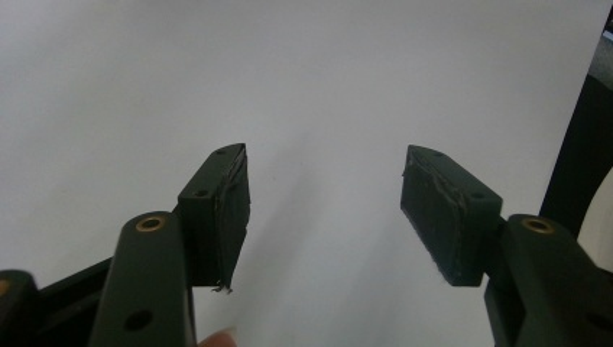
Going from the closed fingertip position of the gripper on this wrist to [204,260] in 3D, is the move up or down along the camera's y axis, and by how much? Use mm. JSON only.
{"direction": "down", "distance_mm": 27}

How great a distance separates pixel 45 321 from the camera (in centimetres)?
6.3

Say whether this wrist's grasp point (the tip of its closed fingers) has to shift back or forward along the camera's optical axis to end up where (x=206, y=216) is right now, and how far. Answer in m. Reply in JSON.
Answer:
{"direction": "back", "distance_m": 0.032}

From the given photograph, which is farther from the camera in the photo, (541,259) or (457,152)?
(457,152)

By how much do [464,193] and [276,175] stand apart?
0.340 feet

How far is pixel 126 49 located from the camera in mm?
176

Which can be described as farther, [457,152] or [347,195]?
[457,152]

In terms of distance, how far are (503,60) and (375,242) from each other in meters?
0.168

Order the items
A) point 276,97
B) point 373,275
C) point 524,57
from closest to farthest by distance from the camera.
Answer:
point 373,275
point 276,97
point 524,57

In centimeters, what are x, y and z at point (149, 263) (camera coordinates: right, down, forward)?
(-3.2, 1.8, 6.3)

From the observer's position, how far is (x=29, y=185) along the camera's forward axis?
14.4 cm

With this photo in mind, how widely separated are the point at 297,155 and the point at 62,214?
114mm

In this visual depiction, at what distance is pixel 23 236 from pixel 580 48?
0.371 m

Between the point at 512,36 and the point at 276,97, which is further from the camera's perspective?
the point at 512,36

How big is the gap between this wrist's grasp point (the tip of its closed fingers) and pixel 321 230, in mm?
61

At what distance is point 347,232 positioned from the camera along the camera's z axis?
6.33 inches

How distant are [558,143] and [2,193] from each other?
31.1cm

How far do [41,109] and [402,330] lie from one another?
20.9 cm

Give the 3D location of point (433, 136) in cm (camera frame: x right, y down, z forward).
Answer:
(7.6, -2.2, 18.9)

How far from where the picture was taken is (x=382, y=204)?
0.554 feet

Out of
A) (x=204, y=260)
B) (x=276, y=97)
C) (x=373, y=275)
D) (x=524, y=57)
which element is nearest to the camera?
(x=204, y=260)

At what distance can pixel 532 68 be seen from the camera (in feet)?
0.734

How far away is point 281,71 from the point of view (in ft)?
0.616

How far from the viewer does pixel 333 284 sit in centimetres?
15.1

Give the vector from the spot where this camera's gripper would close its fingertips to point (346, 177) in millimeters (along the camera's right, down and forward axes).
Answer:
(17, 6, 63)

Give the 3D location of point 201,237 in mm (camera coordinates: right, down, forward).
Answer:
(-26, 16, 78)

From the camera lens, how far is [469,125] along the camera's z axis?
0.197 metres
